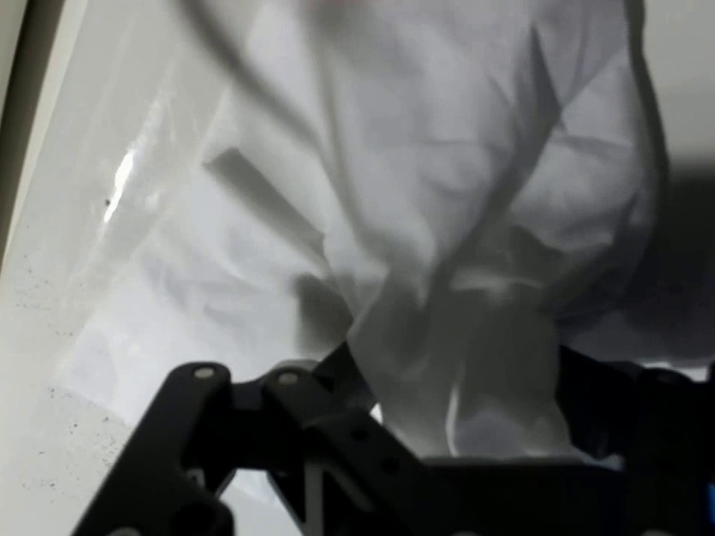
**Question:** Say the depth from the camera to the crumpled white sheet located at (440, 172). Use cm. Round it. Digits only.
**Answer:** 13

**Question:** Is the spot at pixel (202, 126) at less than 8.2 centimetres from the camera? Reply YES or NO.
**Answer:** NO

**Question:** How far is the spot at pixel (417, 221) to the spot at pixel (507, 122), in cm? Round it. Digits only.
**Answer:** 3

